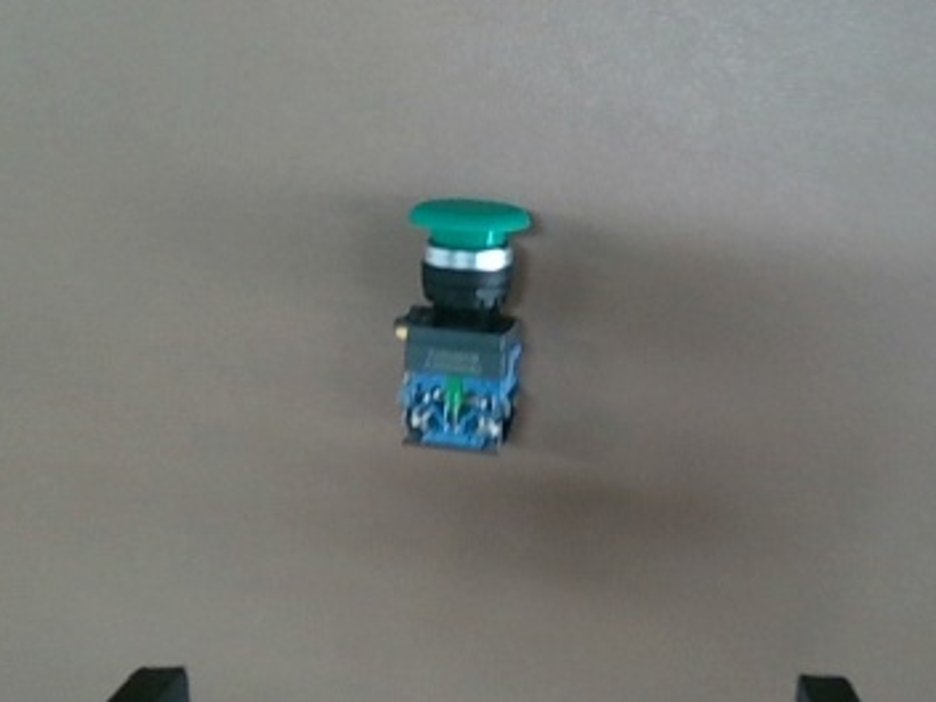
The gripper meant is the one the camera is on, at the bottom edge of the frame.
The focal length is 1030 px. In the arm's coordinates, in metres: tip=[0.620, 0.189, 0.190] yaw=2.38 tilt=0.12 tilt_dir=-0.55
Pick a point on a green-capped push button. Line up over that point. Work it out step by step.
Green-capped push button: pixel (461, 222)
Spot straight below the gripper: (598, 420)
Offset right in the image: about -0.039 m
Offset up in the image: about 0.070 m
Image right, in the arm's axes = (cos(yaw), sin(yaw)) = (cos(2.38), sin(2.38)) = (-0.724, 0.690)
Image up, in the arm's axes = (-sin(yaw), cos(yaw)) = (-0.690, -0.724)
Move = offset right * image right + offset up * image up = -0.039 * (-0.724, 0.690) + 0.070 * (-0.690, -0.724) = (-0.020, -0.078) m
Goal = tip + move = (0.620, 0.189) + (-0.020, -0.078) = (0.600, 0.111) m
Distance to move = sqrt((-0.020)^2 + (-0.078)^2) = 0.081 m
Already lined up (within 0.02 m)? 0.081 >= 0.02, so no
